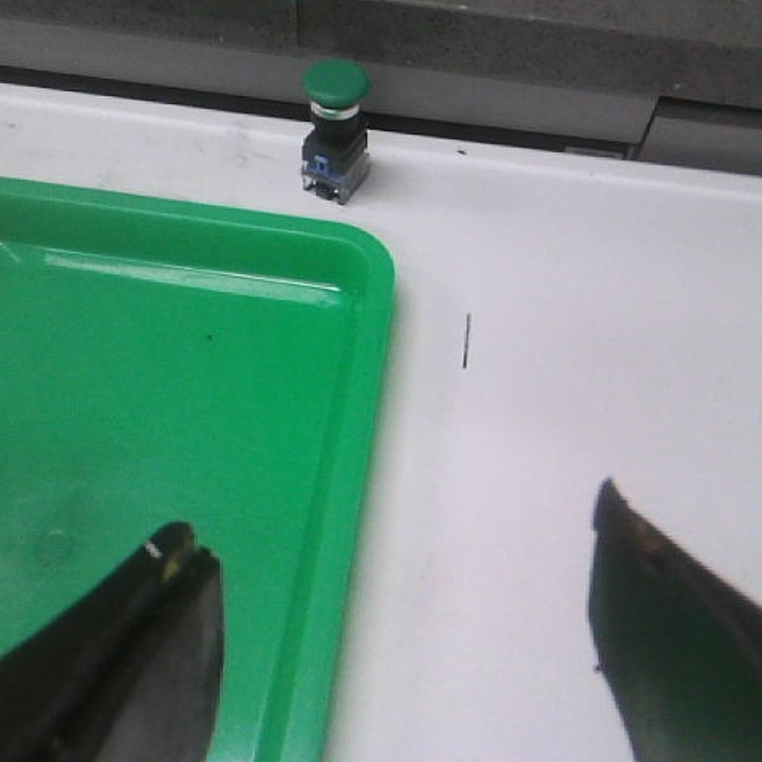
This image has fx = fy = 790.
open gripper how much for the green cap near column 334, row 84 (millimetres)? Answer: ~36 mm.
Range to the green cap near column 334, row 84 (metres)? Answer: ~0.44 m.
